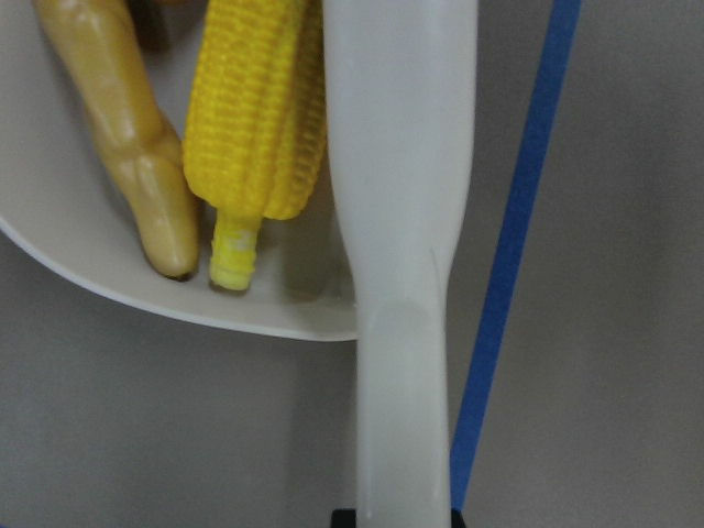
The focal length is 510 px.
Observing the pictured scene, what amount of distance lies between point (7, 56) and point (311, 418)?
0.596 feet

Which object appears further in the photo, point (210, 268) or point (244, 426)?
point (244, 426)

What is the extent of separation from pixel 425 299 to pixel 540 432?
0.354 ft

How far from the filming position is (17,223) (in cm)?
17.5

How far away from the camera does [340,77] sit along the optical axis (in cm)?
13.4

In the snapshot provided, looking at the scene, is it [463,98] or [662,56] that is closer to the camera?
[463,98]

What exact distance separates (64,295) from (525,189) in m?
0.209

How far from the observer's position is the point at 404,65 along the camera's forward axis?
12.9 centimetres

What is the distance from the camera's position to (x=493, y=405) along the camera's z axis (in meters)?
0.204

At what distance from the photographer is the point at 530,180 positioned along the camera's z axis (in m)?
0.194

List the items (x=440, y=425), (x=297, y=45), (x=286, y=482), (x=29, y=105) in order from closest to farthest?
(x=440, y=425) → (x=297, y=45) → (x=29, y=105) → (x=286, y=482)

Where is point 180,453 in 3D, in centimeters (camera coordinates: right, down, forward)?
(-7.9, 8.8, 23.3)

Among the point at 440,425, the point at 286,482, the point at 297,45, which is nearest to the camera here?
the point at 440,425

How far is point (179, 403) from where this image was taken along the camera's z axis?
0.757 feet

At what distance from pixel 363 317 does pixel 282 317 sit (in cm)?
7.7

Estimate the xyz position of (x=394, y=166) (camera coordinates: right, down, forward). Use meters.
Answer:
(0.011, -0.025, 0.131)

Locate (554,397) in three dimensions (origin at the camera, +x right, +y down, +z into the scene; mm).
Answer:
(79, 53, 199)

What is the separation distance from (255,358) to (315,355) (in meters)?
0.027

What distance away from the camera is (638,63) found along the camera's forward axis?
18.3 centimetres

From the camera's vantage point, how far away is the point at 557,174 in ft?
0.628

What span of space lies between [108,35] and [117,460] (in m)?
0.185

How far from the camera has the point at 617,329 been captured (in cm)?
19.3
